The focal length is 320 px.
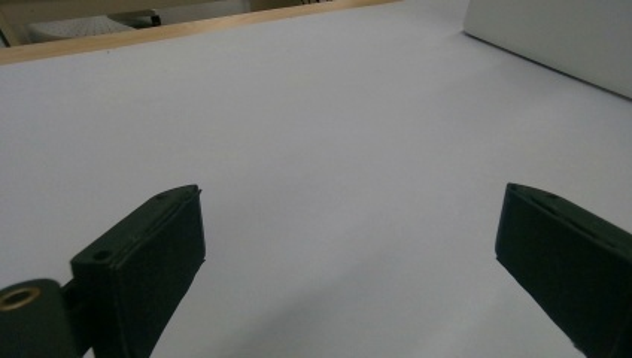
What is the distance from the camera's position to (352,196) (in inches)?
7.57

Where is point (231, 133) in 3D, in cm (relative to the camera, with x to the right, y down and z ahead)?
(-6.0, -3.2, 22.8)

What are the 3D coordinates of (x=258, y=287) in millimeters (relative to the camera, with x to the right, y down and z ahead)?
(-26, 49, 147)

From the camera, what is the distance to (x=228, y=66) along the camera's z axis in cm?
30.0

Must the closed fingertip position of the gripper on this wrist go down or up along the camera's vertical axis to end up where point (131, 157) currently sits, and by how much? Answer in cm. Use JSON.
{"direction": "up", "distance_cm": 2.1}

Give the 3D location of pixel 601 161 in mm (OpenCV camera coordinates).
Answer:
(210, -13, 237)

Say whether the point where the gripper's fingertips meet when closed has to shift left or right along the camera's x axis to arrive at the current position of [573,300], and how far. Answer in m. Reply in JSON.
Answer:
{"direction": "right", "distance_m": 0.047}

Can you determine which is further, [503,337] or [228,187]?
[228,187]

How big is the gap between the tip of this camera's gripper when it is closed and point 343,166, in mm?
100

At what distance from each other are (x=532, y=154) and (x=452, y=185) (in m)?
0.082

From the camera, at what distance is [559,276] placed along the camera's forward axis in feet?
0.241

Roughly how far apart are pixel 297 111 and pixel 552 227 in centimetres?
20.3

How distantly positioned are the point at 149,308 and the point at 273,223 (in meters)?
0.108

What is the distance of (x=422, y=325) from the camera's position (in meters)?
0.139

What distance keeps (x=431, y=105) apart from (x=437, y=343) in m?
0.201

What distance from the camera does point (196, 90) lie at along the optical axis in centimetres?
26.5

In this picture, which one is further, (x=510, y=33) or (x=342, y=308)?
(x=510, y=33)

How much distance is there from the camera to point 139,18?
1.797 metres

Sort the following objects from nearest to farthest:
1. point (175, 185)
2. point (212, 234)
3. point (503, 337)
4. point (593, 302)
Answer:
1. point (593, 302)
2. point (503, 337)
3. point (212, 234)
4. point (175, 185)

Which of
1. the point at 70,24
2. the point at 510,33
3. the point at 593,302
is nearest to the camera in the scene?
the point at 593,302

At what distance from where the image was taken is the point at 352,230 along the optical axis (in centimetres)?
17.4

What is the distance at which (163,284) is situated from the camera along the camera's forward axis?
0.235 feet

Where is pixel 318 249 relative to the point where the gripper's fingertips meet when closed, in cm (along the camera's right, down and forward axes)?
(-0.9, 2.8, 5.0)

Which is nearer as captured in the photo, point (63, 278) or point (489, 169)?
point (63, 278)

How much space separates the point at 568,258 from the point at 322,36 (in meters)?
0.351

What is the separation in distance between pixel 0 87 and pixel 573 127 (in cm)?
45.7

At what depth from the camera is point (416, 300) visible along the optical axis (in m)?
0.148
